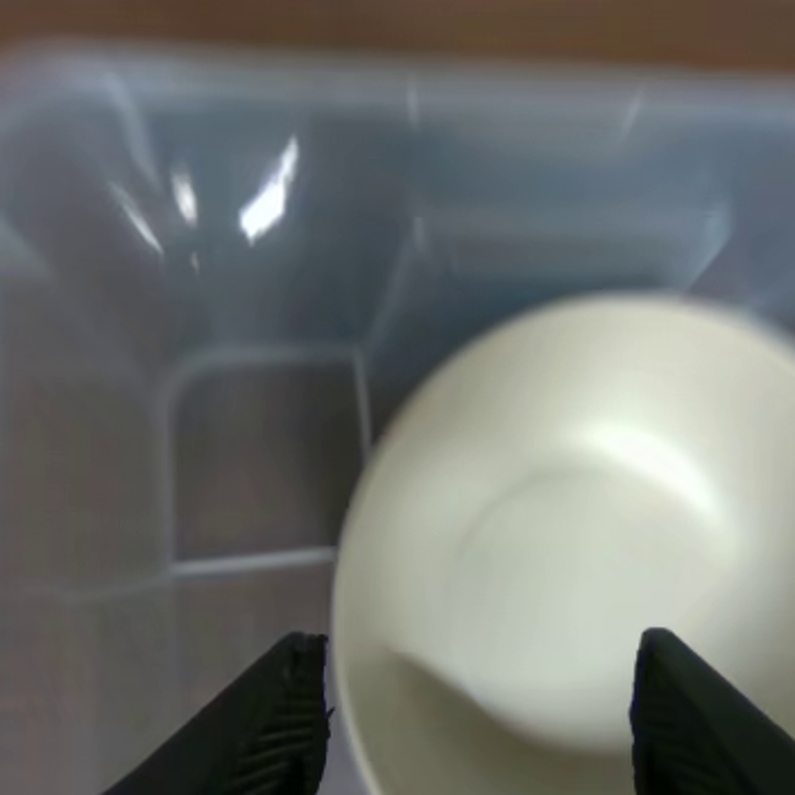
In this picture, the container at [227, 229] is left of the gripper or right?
left
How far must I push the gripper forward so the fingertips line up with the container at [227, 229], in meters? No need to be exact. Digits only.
0.11
